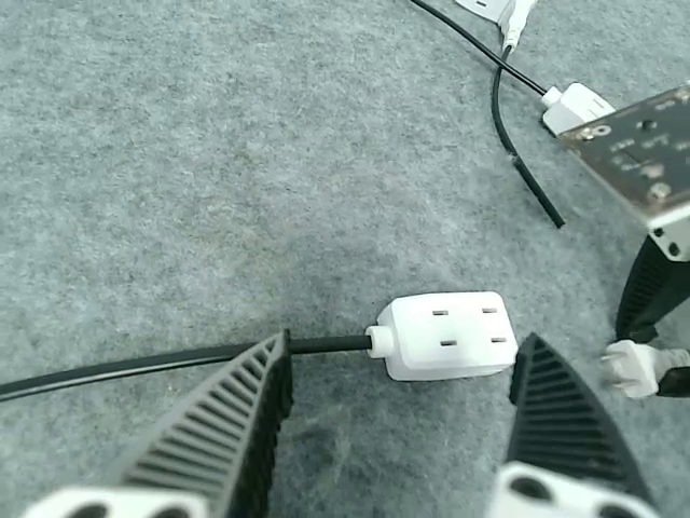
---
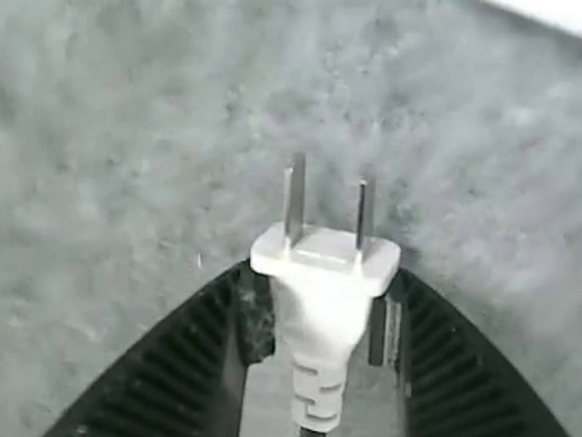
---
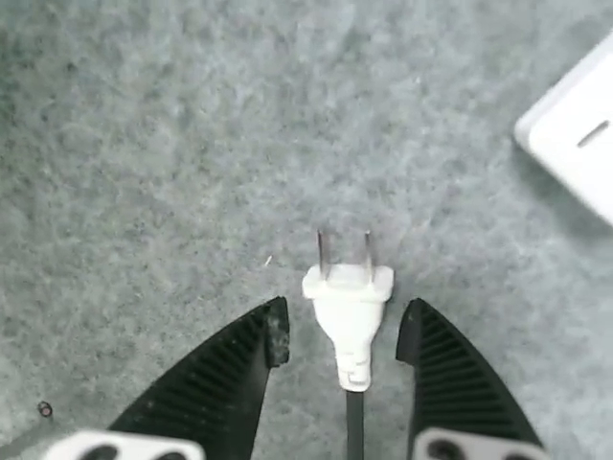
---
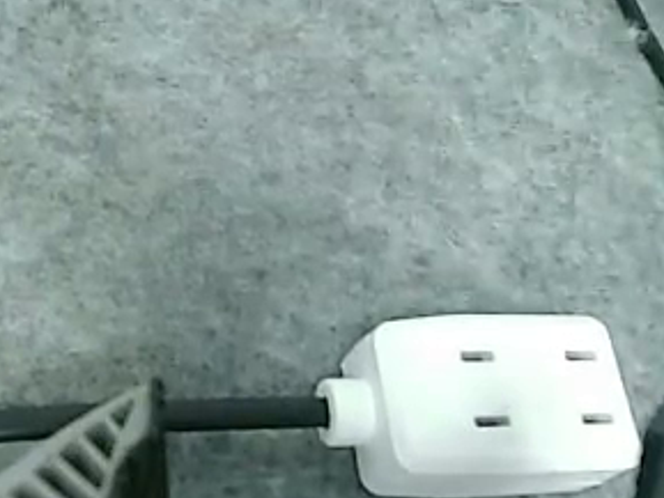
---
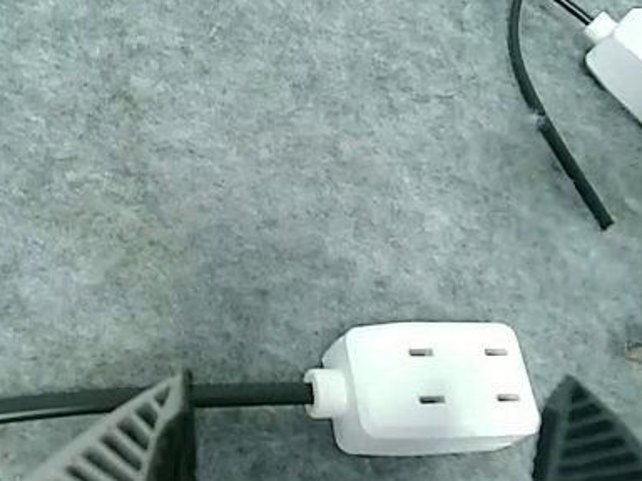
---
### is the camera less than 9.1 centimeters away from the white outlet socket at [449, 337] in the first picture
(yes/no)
No

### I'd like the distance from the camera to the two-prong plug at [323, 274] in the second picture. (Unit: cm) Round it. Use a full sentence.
From the lens, the two-prong plug at [323, 274] in the second picture is about 11 centimeters away.

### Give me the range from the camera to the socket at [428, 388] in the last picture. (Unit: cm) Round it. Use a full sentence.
Looking through the camera, the socket at [428, 388] in the last picture is about 18 centimeters away.

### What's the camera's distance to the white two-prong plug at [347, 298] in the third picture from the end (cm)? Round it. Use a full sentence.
The white two-prong plug at [347, 298] in the third picture from the end has a depth from the camera of 12 centimeters.

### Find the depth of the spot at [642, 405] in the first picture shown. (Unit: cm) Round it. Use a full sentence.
The spot at [642, 405] in the first picture shown sits 21 centimeters from the camera.

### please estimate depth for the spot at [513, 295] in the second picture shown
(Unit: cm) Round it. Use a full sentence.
From where the picture was taken, the spot at [513, 295] in the second picture shown is about 12 centimeters away.

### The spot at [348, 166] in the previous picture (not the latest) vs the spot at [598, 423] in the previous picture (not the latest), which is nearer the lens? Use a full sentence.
Checking the spot at [348, 166] in the previous picture (not the latest) against the spot at [598, 423] in the previous picture (not the latest), the one with less depth is the spot at [598, 423] in the previous picture (not the latest).

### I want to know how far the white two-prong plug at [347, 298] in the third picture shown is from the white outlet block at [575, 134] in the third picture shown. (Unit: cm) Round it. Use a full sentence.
Between the white two-prong plug at [347, 298] in the third picture shown and the white outlet block at [575, 134] in the third picture shown, the distance is 7 centimeters.

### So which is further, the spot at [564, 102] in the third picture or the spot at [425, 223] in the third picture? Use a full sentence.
Checking the spot at [564, 102] in the third picture against the spot at [425, 223] in the third picture, the farther from the camera turns out to be the spot at [425, 223] in the third picture.

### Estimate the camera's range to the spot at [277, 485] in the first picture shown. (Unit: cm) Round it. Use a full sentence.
Seen from the camera, the spot at [277, 485] in the first picture shown lies at a depth of 16 centimeters.

